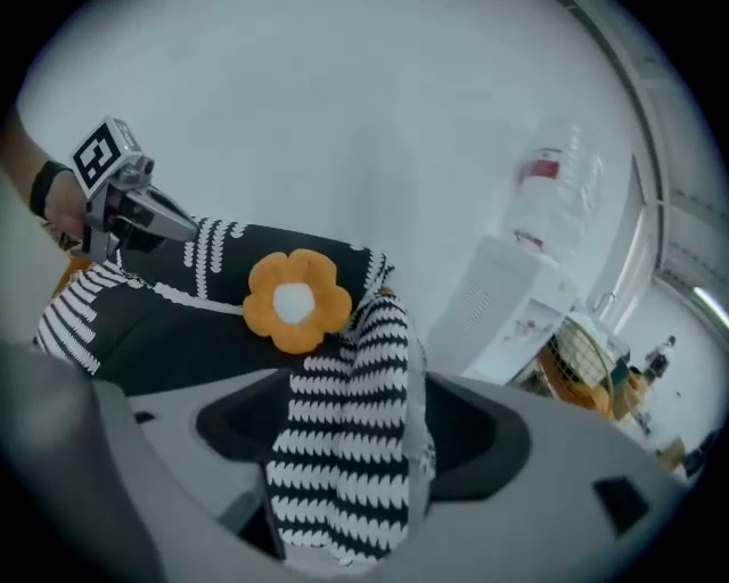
Seen from the camera, the spot at pixel (365,399) lies at a depth of 308 mm.
The distance between the lens and the spot at pixel (213,276) is 487 mm.
Between the spot at pixel (486,280) and the spot at pixel (458,331), the one that lies farther from the camera is the spot at pixel (458,331).
Straight-line distance, the spot at pixel (481,177) to the spot at pixel (365,399): 717 mm.
